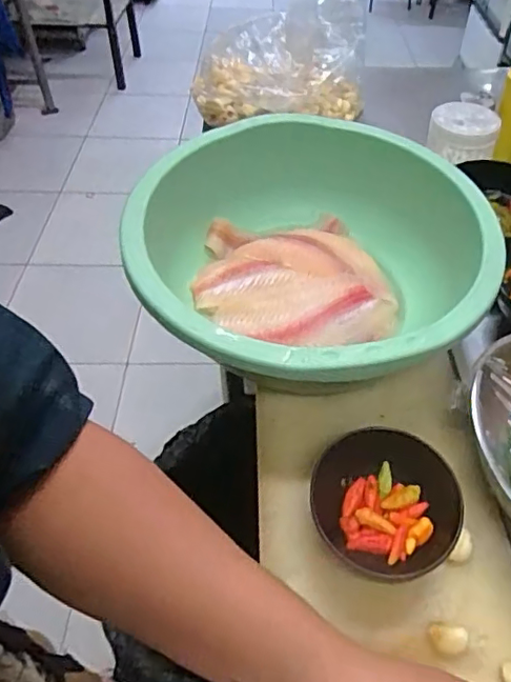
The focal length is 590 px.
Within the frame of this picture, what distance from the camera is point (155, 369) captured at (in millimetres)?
1663

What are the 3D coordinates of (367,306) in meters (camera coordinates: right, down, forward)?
(0.116, -0.037, 0.599)

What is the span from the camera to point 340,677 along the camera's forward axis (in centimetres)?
33.6

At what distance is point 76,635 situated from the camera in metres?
0.766

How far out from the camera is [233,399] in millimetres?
983

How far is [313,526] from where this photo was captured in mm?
487

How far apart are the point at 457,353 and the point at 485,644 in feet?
0.745

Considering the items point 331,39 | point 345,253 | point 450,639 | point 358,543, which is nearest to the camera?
point 450,639

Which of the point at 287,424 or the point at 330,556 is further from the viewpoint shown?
the point at 287,424

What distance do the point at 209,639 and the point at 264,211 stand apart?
1.515ft

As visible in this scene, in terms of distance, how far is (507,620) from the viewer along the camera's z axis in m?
0.454

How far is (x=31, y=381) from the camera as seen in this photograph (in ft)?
1.121

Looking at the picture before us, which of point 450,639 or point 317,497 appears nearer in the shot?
point 450,639

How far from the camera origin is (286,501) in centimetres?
50.5

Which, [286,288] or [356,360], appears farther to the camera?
[286,288]

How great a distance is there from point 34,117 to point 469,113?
221.9 centimetres

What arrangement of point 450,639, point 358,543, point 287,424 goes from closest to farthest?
point 450,639 → point 358,543 → point 287,424

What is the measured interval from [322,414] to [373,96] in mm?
716

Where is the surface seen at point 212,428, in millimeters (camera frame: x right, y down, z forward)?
(-60, 126, 936)

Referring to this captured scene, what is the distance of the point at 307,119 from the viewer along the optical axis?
631 mm

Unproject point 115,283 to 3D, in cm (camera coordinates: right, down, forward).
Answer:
(-43.7, -19.3, 190.6)

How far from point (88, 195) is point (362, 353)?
1.979 metres

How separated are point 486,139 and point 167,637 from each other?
2.028ft
